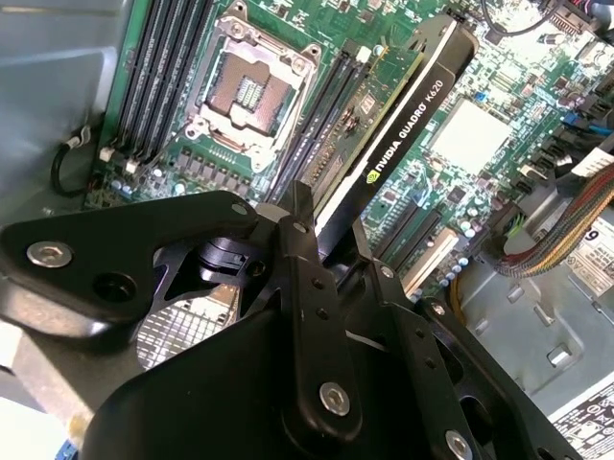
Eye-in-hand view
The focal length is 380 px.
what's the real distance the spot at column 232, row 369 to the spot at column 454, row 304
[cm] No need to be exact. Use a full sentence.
The 3D distance between the spot at column 232, row 369 and the spot at column 454, row 304 comes to 30 cm.
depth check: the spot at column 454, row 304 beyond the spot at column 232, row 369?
yes
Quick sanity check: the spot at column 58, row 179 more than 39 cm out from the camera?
no
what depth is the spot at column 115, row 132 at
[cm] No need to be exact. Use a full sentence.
The spot at column 115, row 132 lies at roughly 29 cm from the camera.
